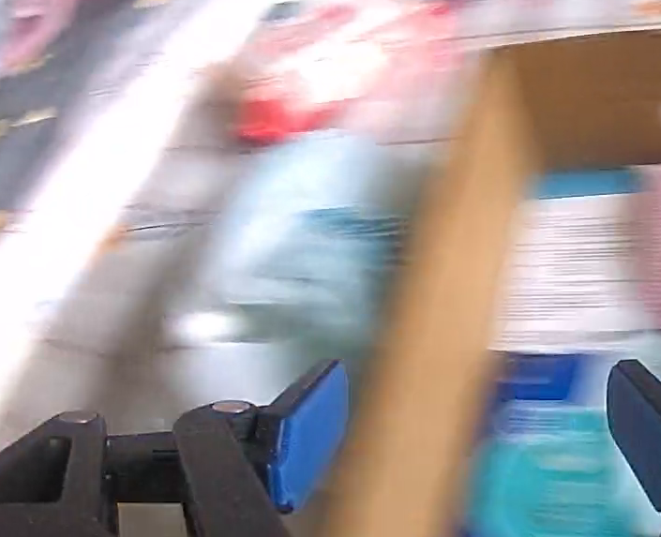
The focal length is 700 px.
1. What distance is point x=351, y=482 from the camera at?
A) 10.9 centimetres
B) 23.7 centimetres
B
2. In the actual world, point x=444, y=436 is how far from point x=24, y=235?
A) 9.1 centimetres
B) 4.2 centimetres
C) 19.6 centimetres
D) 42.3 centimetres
D
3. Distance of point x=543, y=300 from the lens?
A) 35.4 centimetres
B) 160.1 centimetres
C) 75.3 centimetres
A
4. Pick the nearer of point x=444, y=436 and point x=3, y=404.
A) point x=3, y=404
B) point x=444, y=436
B
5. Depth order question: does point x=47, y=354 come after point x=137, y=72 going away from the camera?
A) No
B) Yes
A
